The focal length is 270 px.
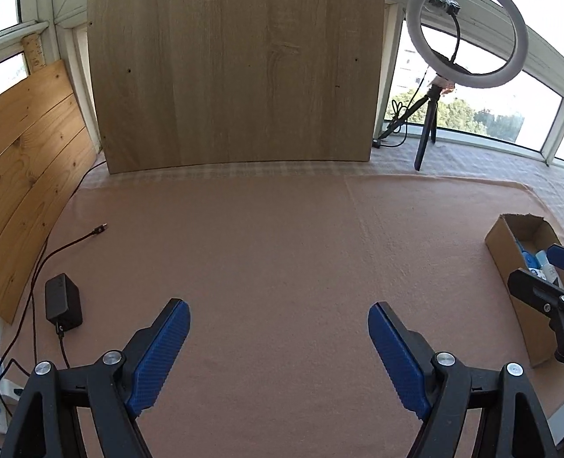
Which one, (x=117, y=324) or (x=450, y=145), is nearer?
(x=117, y=324)

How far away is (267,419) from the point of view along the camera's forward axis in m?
0.22

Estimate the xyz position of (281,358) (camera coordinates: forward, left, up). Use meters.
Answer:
(0.265, 0.000, -0.139)

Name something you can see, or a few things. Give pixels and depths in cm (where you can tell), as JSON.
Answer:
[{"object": "tall wood board", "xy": [234, 61], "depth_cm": 39.3}, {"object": "box", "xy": [501, 254], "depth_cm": 34.0}, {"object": "black power adapter", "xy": [64, 309], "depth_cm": 23.9}, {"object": "pine panel", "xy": [2, 193]}, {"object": "tripod", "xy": [432, 99], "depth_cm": 48.3}]

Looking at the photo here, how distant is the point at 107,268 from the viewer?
1.075 feet

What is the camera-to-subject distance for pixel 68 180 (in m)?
0.42

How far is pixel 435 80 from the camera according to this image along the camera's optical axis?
0.45 meters

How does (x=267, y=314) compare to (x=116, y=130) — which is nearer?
(x=267, y=314)

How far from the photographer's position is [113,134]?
0.43m

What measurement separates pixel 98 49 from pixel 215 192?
37.5 cm

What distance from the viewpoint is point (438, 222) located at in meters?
0.42

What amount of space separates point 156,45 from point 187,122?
6.36 inches

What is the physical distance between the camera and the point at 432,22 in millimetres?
372

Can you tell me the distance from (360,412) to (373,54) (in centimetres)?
54.9

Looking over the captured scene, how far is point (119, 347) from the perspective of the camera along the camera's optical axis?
0.25m

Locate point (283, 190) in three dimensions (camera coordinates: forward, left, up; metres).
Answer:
(0.455, -0.002, 0.065)

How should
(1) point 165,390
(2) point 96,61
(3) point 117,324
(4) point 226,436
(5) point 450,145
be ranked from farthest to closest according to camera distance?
(5) point 450,145 > (2) point 96,61 > (3) point 117,324 > (1) point 165,390 > (4) point 226,436

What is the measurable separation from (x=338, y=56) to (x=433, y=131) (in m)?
0.35
